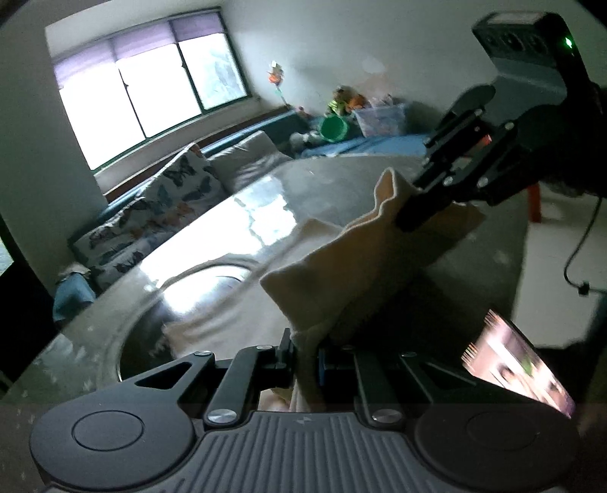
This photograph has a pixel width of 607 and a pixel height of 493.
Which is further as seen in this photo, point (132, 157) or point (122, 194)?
point (132, 157)

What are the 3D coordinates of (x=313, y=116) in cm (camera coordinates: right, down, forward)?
(8.8, -160.7, 267.9)

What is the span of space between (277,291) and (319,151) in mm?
2252

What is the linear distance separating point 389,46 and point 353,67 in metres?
0.428

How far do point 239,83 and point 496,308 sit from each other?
3.728 meters

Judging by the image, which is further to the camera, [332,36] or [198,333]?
[332,36]

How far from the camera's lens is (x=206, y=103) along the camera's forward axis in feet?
8.909

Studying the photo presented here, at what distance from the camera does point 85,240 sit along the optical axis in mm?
1463

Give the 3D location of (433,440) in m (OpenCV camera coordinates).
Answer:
(0.029, 0.039, 0.051)

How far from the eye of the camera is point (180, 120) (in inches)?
100.82

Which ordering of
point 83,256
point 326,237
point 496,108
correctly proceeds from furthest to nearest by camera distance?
point 83,256
point 326,237
point 496,108

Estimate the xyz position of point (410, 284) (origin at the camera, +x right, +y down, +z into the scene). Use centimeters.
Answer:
(11.2, 1.6, 28.8)

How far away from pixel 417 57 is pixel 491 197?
7.546ft

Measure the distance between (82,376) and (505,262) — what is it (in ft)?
2.025

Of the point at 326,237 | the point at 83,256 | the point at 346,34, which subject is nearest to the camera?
the point at 326,237

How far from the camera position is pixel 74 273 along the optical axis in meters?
1.286

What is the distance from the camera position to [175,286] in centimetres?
45.3

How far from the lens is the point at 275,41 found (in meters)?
2.295

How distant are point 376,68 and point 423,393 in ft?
8.475

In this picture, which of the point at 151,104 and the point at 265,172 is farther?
the point at 151,104

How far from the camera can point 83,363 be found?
0.358 metres

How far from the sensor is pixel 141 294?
1.556ft

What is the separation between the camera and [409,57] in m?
1.653
